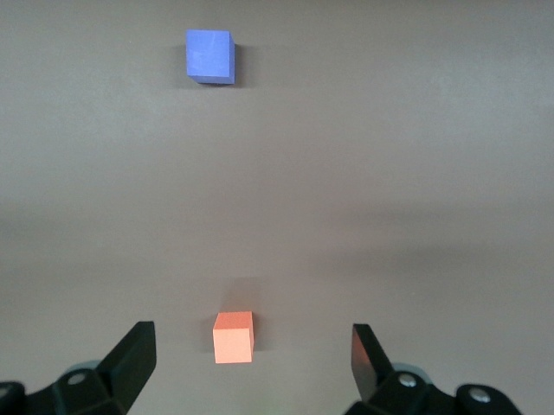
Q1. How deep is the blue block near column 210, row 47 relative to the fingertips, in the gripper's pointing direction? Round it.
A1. 32 cm

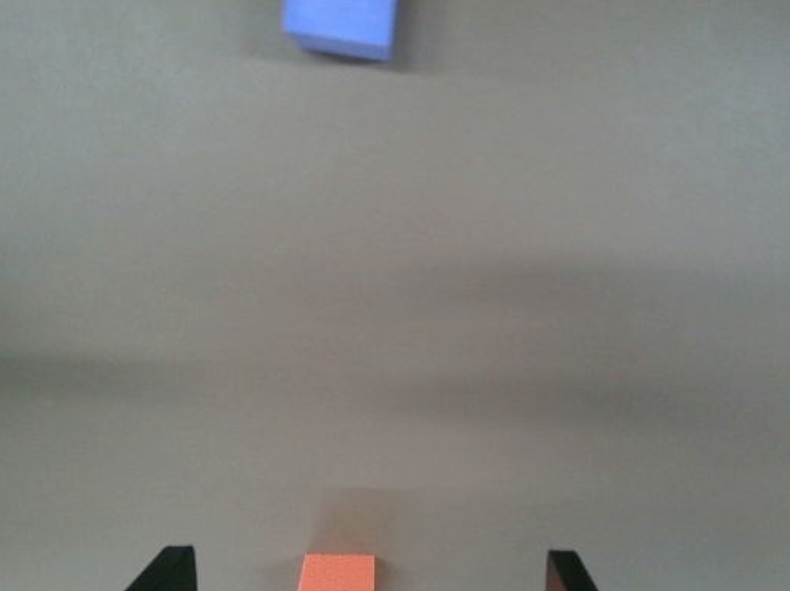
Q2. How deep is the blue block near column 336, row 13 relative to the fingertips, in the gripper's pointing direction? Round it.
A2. 19 cm

